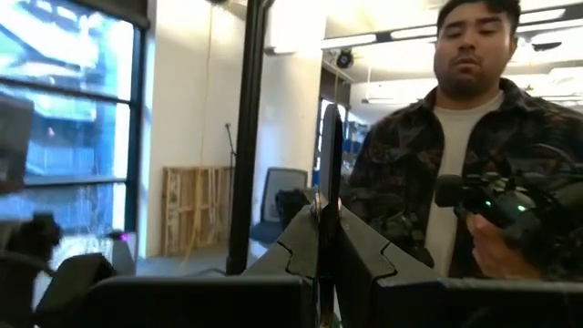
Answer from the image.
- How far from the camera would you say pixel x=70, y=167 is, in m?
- 2.868m.
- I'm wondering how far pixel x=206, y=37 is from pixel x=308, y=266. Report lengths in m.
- 3.644m.
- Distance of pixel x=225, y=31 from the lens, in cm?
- 338.9cm.
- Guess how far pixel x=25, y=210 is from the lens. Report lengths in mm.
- 2628mm.
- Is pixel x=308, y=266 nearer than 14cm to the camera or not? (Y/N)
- Y.
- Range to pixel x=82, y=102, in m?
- 2.870m.
